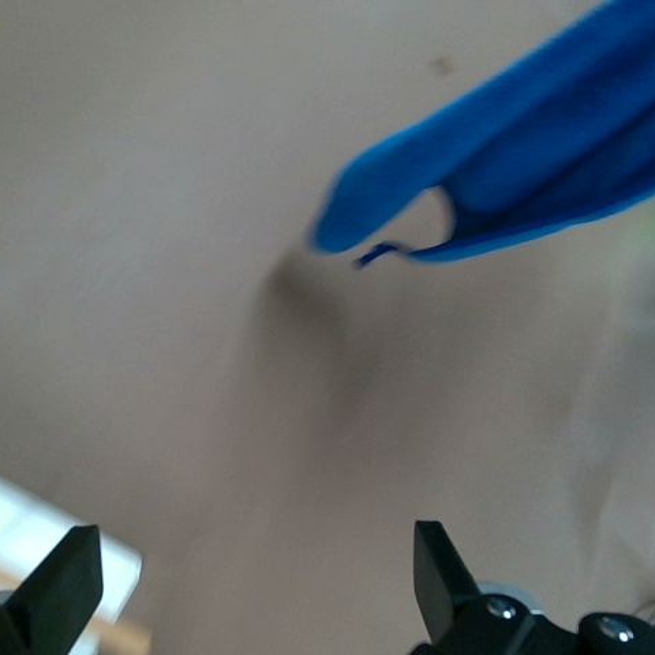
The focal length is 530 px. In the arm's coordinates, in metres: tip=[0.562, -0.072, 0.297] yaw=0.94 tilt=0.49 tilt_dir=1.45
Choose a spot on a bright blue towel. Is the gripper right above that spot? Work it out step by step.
Bright blue towel: at (609, 116)
Where the gripper would land: (129, 458)
Offset right in the image ≈ 0.242 m
Offset up in the image ≈ 0.213 m
Image right, in the arm's axes = (cos(yaw), sin(yaw)) = (cos(0.94), sin(0.94)) = (0.590, 0.808)
Image up, in the arm's axes = (-sin(yaw), cos(yaw)) = (-0.808, 0.590)
Move = offset right × image right + offset up × image up = 0.242 × (0.590, 0.808) + 0.213 × (-0.808, 0.590) = (-0.029, 0.321) m
Target = tip + move = (0.562, -0.072) + (-0.029, 0.321) = (0.533, 0.249) m
Length of the move = √((-0.029)² + 0.321²) = 0.322 m
Lined up (within 0.02 m)? 0.322 ≥ 0.02, so no
